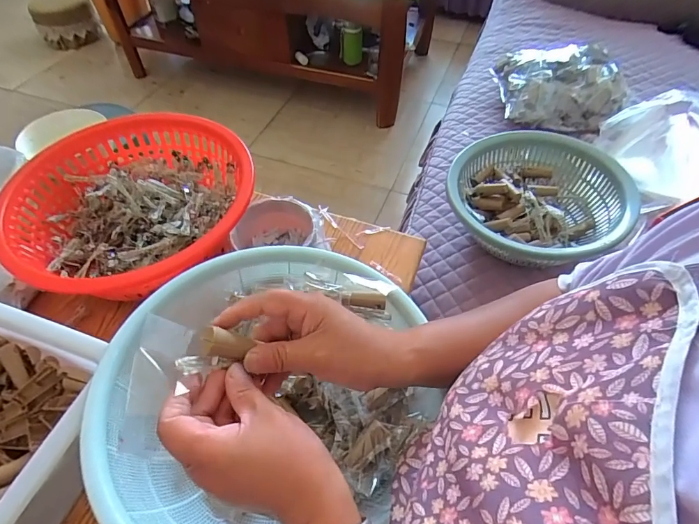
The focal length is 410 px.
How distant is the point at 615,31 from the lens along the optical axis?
1.149 meters

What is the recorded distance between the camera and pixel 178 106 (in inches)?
63.69

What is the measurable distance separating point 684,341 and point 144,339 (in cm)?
43.6

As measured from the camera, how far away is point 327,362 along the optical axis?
12.45 inches

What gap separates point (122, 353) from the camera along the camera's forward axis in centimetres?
40.8

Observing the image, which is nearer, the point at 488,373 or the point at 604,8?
the point at 488,373

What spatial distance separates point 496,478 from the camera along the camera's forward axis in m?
0.212

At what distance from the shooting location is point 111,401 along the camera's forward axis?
0.385 m

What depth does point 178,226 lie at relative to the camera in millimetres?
570

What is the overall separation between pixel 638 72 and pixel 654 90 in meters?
0.074

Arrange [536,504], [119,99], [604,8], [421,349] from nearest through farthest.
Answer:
1. [536,504]
2. [421,349]
3. [604,8]
4. [119,99]

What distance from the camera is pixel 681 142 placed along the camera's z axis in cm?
84.1

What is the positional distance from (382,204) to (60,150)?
1.015 metres

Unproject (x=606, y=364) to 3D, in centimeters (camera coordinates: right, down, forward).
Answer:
(13.4, 5.3, 21.5)

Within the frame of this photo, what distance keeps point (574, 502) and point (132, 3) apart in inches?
88.34

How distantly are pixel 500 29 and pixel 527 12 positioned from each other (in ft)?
0.353

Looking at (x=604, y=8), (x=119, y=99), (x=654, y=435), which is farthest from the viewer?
(x=119, y=99)

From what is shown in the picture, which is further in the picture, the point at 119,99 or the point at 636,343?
the point at 119,99

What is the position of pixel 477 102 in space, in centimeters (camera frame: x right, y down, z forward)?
(31.7, -39.6, 102.9)

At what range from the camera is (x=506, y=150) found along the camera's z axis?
0.771m

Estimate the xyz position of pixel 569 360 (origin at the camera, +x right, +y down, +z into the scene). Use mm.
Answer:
(125, 56, 235)

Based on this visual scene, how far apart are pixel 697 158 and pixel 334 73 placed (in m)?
1.205

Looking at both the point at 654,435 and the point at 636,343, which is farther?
the point at 636,343
